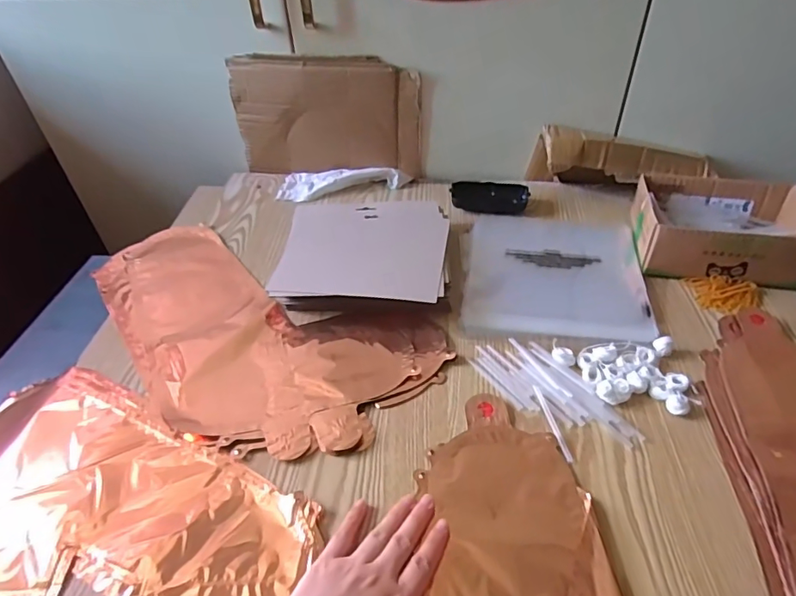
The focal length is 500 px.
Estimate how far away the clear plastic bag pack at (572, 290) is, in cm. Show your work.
Edges: (459, 317), (658, 331)
Actual size ≈ 24.5 cm
Apparent size = √((658 − 459)² + (331 − 317)²) = 199 px
Depth = focal length × actual size ÷ apparent size = 500 × 24.5 ÷ 199 = 61.6 cm
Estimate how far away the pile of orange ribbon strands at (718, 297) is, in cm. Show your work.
Edges: (691, 293), (761, 293)
Actual size ≈ 7.9 cm
Apparent size = 761 − 691 = 70 px
Depth = focal length × actual size ÷ apparent size = 500 × 7.9 ÷ 70 = 56.4 cm
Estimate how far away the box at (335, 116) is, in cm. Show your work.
Edges: (233, 108), (422, 112)
Actual size ≈ 28.0 cm
Apparent size = √((422 − 233)² + (112 − 108)²) = 189 px
Depth = focal length × actual size ÷ apparent size = 500 × 28.0 ÷ 189 = 74.1 cm
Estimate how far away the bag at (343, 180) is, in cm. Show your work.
Edges: (278, 191), (413, 178)
Actual size ≈ 20.8 cm
Apparent size = √((413 − 278)² + (191 − 178)²) = 136 px
Depth = focal length × actual size ÷ apparent size = 500 × 20.8 ÷ 136 = 76.5 cm
